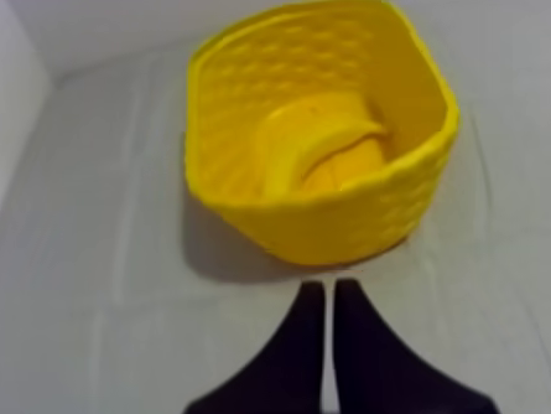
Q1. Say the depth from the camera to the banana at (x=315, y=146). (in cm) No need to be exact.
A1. 45 cm or so.

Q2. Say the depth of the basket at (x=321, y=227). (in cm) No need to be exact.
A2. 32 cm or so.

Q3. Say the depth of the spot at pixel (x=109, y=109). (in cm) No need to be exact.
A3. 61 cm or so.

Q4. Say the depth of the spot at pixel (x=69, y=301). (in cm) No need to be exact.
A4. 44 cm or so.

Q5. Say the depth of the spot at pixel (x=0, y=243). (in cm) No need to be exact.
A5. 51 cm or so.

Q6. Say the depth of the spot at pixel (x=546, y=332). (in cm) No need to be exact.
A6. 31 cm or so.

